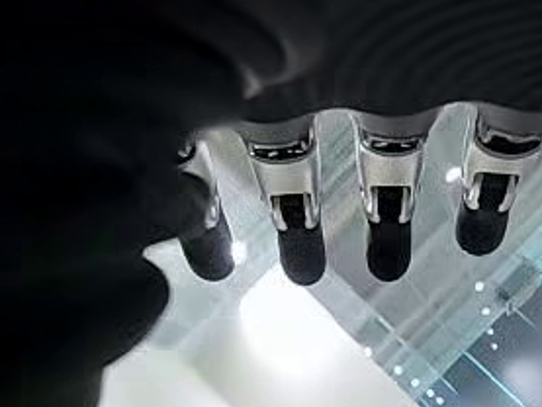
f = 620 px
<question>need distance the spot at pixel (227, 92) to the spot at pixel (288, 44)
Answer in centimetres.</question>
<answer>0.9 centimetres</answer>
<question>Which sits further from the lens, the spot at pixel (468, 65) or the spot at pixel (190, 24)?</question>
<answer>The spot at pixel (468, 65)</answer>
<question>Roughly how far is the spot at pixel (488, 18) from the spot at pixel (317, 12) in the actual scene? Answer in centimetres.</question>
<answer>2.2 centimetres</answer>
